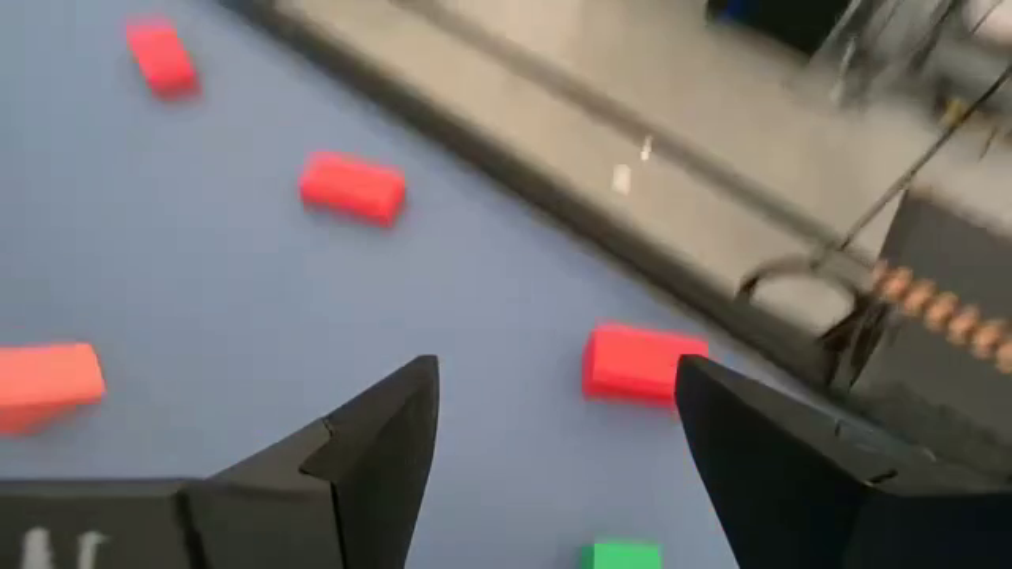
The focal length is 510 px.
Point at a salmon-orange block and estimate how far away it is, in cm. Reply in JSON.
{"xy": [51, 373], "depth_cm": 23.2}
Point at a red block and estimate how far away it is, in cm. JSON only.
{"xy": [630, 354], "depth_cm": 25.9}
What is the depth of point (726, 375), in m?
0.091
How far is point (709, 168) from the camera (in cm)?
158.3
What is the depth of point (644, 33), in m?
1.893
